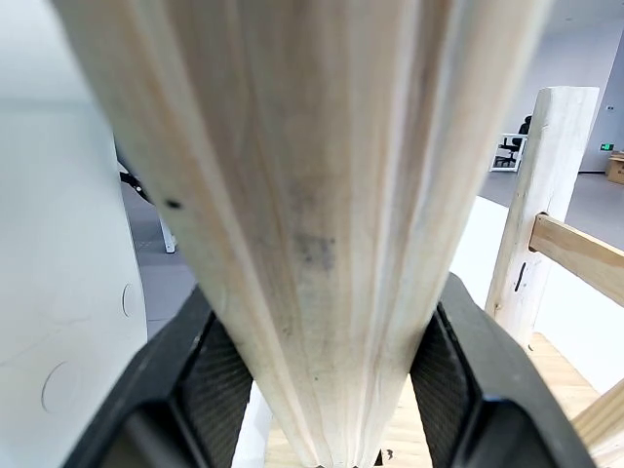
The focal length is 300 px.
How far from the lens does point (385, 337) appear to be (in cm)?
6.4

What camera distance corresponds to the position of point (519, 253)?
243 millimetres

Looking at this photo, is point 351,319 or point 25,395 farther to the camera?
point 25,395

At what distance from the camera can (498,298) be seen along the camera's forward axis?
0.860 ft

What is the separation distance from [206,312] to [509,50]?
0.068m

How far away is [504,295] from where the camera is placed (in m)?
0.259

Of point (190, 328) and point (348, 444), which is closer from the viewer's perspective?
point (190, 328)

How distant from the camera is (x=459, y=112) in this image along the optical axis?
40mm

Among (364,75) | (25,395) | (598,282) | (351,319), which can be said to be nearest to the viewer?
(364,75)

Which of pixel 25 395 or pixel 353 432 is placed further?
pixel 25 395

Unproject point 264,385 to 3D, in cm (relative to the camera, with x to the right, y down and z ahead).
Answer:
(-1.6, 3.7, 7.9)

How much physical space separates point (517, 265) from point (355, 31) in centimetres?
26.9

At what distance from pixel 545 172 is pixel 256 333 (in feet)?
0.808

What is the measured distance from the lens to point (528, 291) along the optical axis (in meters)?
0.258

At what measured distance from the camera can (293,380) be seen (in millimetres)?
71

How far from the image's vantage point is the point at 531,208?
0.230 metres

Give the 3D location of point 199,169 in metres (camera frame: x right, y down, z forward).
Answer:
(-0.018, -0.011, 0.042)

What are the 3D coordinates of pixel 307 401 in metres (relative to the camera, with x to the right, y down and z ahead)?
(-0.004, 0.040, 0.077)

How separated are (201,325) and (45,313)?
0.119 metres

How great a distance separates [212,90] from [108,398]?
0.180 feet

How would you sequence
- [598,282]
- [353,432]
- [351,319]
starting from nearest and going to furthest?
1. [351,319]
2. [353,432]
3. [598,282]

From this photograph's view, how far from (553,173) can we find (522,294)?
105mm

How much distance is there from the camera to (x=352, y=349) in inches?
2.51
